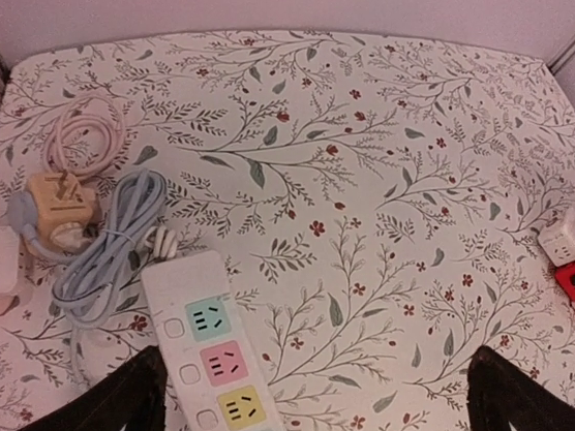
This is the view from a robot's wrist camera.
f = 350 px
Input: Does the beige adapter at <59, 207> lie on the left-hand or right-hand side of the gripper?
Output: Left
Input: Camera-to-beige adapter at <59, 207> range (cm)?
Output: 25.2 cm
